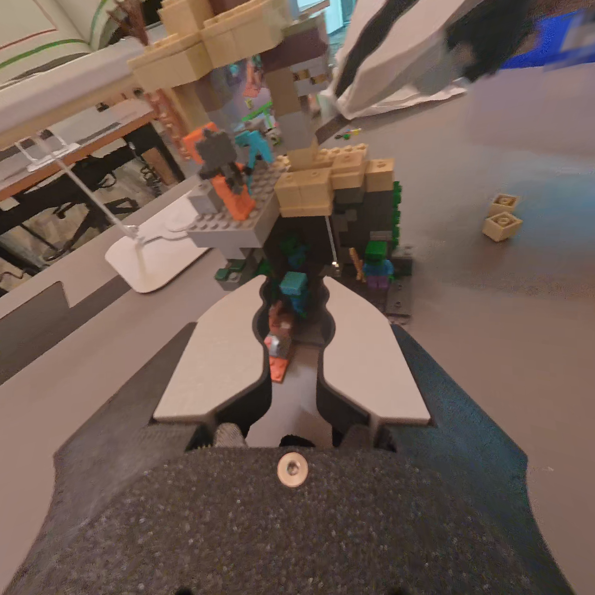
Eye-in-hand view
Q1. Find the depth of the lego build at [309, 193]. (in inches) A rough figure will do.
A1. approx. 6 in

Q2. Find the depth of pixel [288, 286]. (in inches) A rough figure will do.
A2. approx. 7 in

Q3. Find the depth of pixel [324, 51]. (in inches) A rough figure will do.
A3. approx. 5 in

Q4. Find the depth of pixel [151, 156]. (in inches) A rough figure will do.
A4. approx. 85 in

Q5. Find the depth of pixel [307, 120]. (in inches) A rough figure will do.
A5. approx. 6 in

